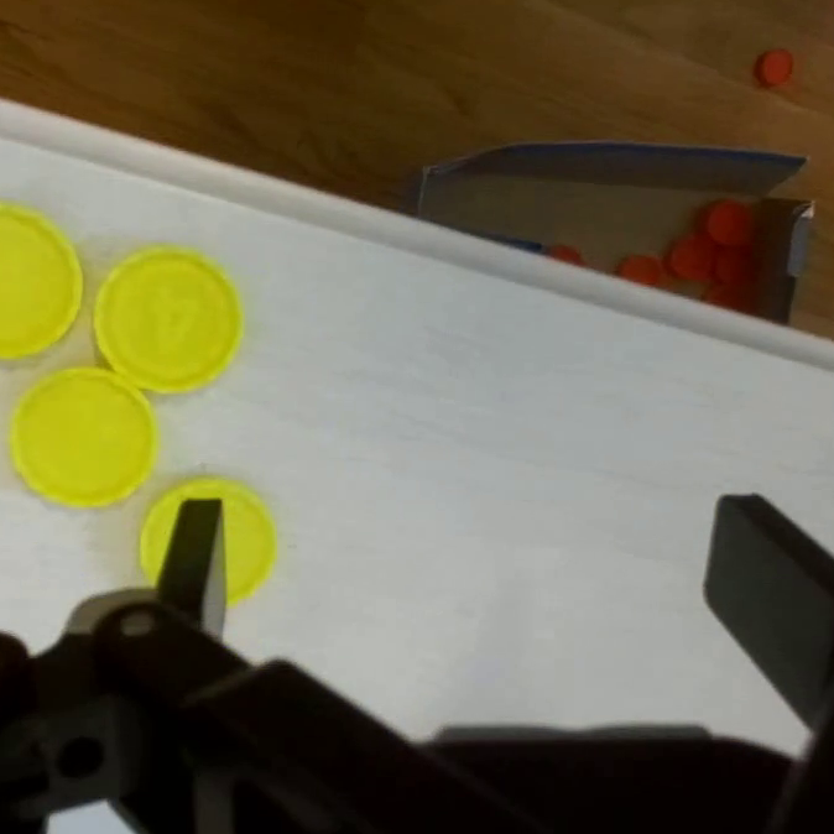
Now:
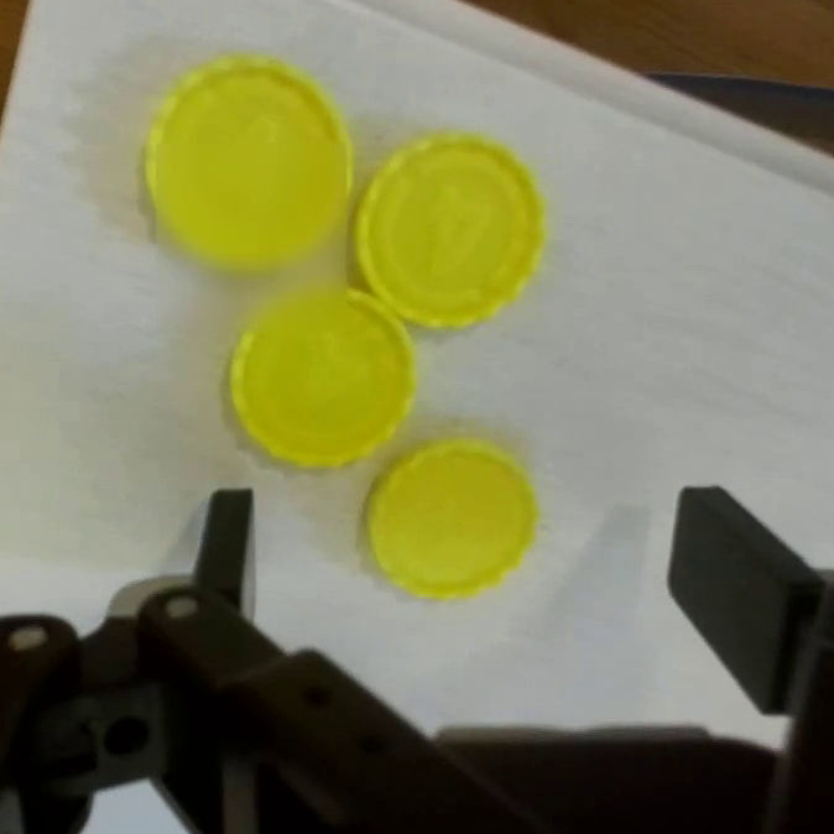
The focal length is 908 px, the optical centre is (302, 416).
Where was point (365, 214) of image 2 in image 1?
[97, 311]
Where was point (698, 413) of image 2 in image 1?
[402, 447]
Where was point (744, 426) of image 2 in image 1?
[442, 455]
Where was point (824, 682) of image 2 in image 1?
on the gripper
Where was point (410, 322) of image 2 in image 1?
[146, 390]
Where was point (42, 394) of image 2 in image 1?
out of view
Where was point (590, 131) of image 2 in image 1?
[273, 237]
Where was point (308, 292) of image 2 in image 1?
[62, 372]
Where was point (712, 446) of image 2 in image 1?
[418, 472]
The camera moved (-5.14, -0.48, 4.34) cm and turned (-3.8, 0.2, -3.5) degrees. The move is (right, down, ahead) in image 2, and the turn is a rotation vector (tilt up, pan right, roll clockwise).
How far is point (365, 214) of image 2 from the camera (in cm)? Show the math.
Same point in image 1: (97, 311)
Lens distortion: small
Without the rotation = (97, 311) rotated by (3.8, -0.2, 3.5) degrees = (100, 237)
Parallax in x = 100 - 365 = -265 px
Pixels from centre = 100 - 302 = -202 px
Depth = (focal length * move right - pixels from centre * move ahead) / parallax = (908 * (-5.14) - (-202) * 4.34) / (-265) = (-4667.12 - (-876.68)) / (-265) = -3790.44 / (-265) = 14.3 cm
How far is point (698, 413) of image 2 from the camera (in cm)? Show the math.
Same point in image 1: (402, 447)
Lens distortion: small
Without the rotation = (402, 447) rotated by (3.8, -0.2, 3.5) degrees = (399, 393)
Parallax in x = 399 - 698 = -299 px
Pixels from centre = 399 - 302 = 97 px
Depth = (focal length * move right - pixels from centre * move ahead) / parallax = (908 * (-5.14) - 97 * 4.34) / (-299) = (-4667.12 - 420.98) / (-299) = -5088.1 / (-299) = 17.0 cm
